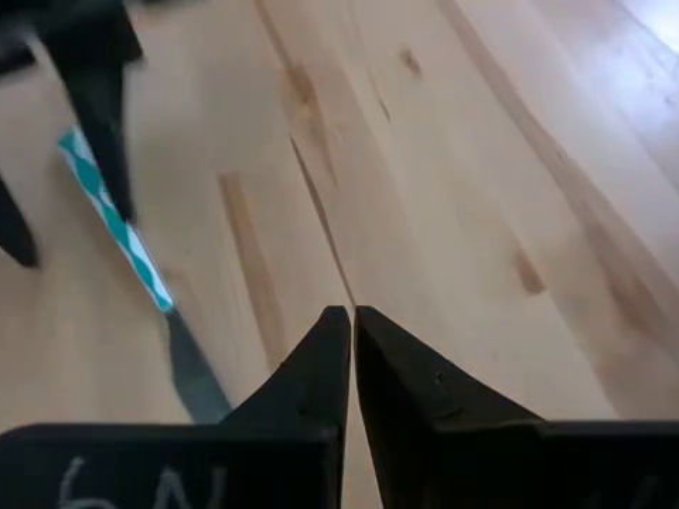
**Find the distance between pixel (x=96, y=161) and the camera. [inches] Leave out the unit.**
6.6

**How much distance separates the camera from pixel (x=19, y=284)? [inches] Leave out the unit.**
8.3

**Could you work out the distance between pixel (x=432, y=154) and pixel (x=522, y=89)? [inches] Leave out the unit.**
2.8

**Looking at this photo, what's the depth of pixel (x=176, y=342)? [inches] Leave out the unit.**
8.0

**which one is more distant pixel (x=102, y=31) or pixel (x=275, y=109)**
pixel (x=275, y=109)

